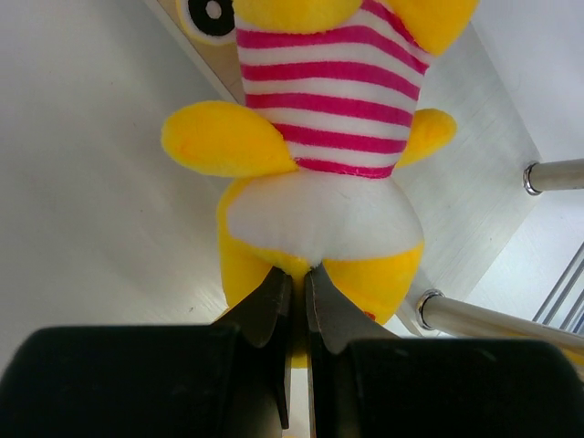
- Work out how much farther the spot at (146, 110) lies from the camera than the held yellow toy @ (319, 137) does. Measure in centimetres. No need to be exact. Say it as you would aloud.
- twelve centimetres
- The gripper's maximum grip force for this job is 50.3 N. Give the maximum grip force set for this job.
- 50.3 N
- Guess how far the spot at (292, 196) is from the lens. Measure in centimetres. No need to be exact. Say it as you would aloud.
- thirteen centimetres
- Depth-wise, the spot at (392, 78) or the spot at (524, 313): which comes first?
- the spot at (392, 78)
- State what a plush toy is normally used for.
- It is normally used for play, cuddling or decoration.
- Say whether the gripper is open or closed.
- Closed, pinching the object
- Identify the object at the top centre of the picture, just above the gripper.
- It is a yellow plush toy with a pink and white striped top.
